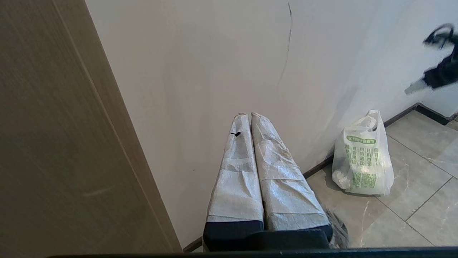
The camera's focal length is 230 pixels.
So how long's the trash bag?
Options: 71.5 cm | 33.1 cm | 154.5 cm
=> 33.1 cm
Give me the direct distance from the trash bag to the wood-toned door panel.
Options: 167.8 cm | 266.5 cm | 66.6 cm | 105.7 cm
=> 105.7 cm
